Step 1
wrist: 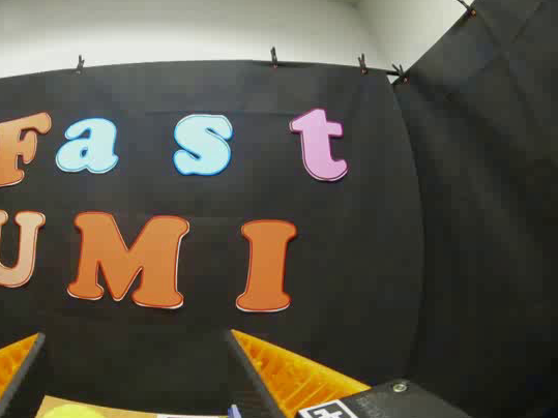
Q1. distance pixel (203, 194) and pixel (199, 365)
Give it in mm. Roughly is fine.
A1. 589 mm

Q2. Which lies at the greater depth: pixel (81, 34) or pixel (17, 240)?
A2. pixel (81, 34)

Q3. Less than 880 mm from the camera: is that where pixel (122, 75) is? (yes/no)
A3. no

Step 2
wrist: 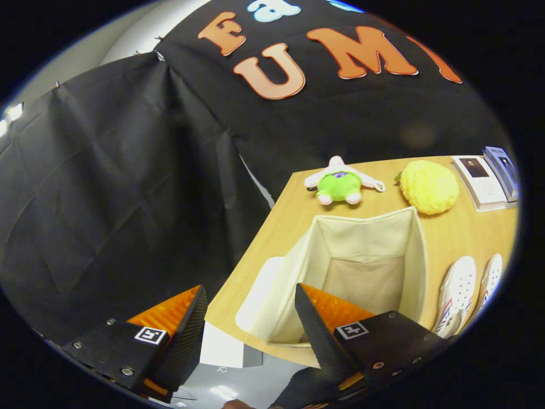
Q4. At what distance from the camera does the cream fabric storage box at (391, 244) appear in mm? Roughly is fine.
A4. 298 mm

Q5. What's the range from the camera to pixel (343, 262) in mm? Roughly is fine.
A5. 394 mm

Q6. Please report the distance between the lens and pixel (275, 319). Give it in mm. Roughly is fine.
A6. 213 mm

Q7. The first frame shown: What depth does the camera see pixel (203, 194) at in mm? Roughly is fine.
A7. 1028 mm

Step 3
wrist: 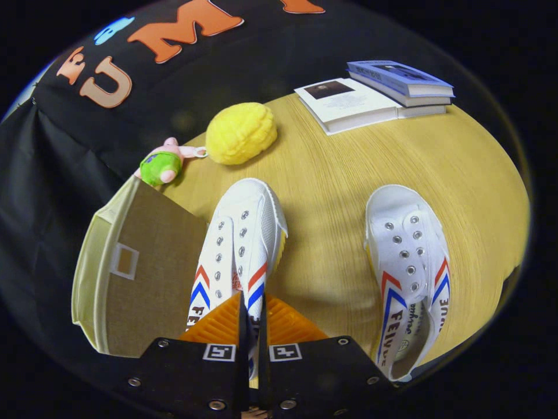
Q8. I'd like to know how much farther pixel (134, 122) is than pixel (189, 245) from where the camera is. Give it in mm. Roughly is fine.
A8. 340 mm

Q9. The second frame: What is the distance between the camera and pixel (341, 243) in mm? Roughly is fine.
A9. 359 mm

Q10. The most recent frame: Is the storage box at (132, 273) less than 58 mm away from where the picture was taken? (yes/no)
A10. no

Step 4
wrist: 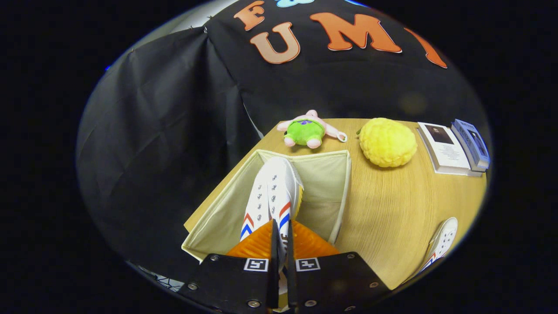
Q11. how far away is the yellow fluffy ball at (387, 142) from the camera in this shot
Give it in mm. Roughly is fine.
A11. 272 mm

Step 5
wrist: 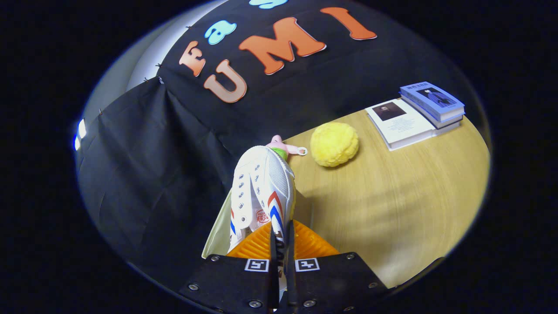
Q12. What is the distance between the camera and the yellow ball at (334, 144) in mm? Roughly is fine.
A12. 372 mm

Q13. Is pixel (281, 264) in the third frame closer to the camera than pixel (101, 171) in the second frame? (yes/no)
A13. yes

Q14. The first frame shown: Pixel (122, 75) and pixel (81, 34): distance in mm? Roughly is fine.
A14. 936 mm

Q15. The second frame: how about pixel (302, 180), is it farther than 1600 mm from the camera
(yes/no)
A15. no

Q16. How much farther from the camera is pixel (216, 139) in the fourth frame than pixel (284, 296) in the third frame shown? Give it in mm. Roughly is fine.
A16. 672 mm

